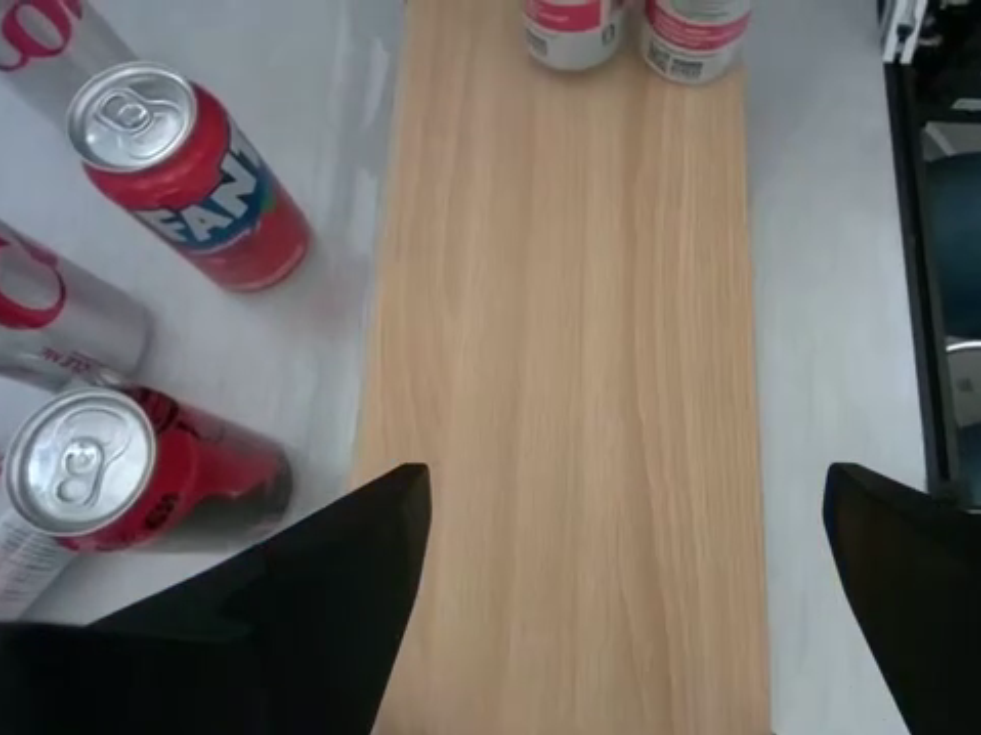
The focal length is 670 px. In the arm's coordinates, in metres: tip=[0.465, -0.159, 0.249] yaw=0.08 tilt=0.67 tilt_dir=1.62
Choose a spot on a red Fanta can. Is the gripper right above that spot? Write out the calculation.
Red Fanta can: at (187, 175)
Going straight down, the gripper lands at: (573, 558)
Error right in the picture ≈ -0.168 m
Error up in the picture ≈ 0.153 m
Picture right, in the arm's axes = (cos(yaw), sin(yaw)) = (cos(0.08), sin(0.08)) = (0.997, 0.080)
Picture up, in the arm's axes = (-sin(yaw), cos(yaw)) = (-0.080, 0.997)
Move = error right * picture right + error up * picture up = -0.168 * (0.997, 0.080) + 0.153 * (-0.080, 0.997) = (-0.180, 0.139) m
New position = tip + move = (0.465, -0.159) + (-0.180, 0.139) = (0.285, -0.020) m
Length of the move = sqrt((-0.180)^2 + 0.139^2) = 0.227 m
Lined up (within 0.02 m)? 0.227 >= 0.02, so no
